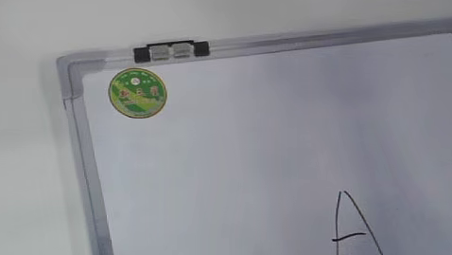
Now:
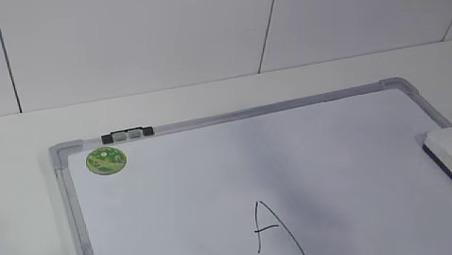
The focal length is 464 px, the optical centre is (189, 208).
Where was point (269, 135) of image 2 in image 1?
[369, 79]
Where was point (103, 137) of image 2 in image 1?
[136, 52]
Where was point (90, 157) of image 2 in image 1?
[115, 84]
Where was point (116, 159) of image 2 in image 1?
[152, 93]
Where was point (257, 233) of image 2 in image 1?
[335, 243]
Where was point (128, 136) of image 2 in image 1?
[171, 53]
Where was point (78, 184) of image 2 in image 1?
[95, 128]
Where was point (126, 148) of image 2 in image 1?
[167, 74]
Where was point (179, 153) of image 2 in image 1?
[240, 93]
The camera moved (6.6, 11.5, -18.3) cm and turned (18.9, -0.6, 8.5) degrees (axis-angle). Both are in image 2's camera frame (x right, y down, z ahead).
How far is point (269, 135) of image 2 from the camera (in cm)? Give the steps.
Same point in image 1: (369, 79)
Lens distortion: small
With the camera's turn undone = (369, 79) rotated by (-18.9, 0.6, -8.5) degrees = (358, 210)
Parallax in x = 358 - 269 = 89 px
Pixels from centre = 358 - 189 = 169 px
Depth = (focal length × move right - pixels from centre × move ahead) / parallax = (464 × 6.6 - 169 × (-18.3)) / 89 = (3062.4 - (-3092.7)) / 89 = 6155.1 / 89 = 69.2 cm
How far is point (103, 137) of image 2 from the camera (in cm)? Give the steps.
Same point in image 1: (136, 52)
Lens distortion: small
With the camera's turn undone = (136, 52) rotated by (-18.9, 0.6, -8.5) degrees = (133, 219)
Parallax in y = 219 - 137 = 82 px
Pixels from centre = 219 - 208 = 11 px
Depth = (focal length × move down - pixels from centre × move ahead) / parallax = (464 × 11.5 - 11 × (-18.3)) / 82 = (5336 - (-201.3)) / 82 = 5537.3 / 82 = 67.5 cm
